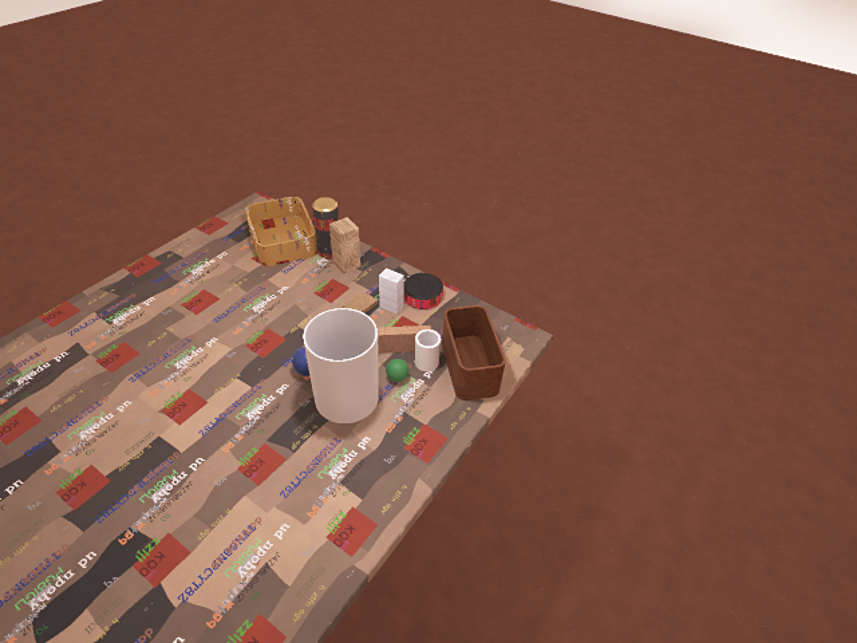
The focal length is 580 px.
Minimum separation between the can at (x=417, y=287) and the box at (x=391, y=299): 9 mm
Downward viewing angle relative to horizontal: 45 degrees
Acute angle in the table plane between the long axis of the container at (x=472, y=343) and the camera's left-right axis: 79 degrees
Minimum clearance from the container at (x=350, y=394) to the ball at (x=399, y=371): 23 mm
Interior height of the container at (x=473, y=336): 80 mm
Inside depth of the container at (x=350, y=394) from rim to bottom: 160 mm
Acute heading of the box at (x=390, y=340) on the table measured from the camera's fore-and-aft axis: 82 degrees
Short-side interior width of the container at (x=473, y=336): 75 mm
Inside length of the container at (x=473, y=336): 146 mm
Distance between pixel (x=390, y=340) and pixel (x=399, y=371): 79 mm
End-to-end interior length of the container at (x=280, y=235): 163 mm
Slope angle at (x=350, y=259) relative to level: 90 degrees
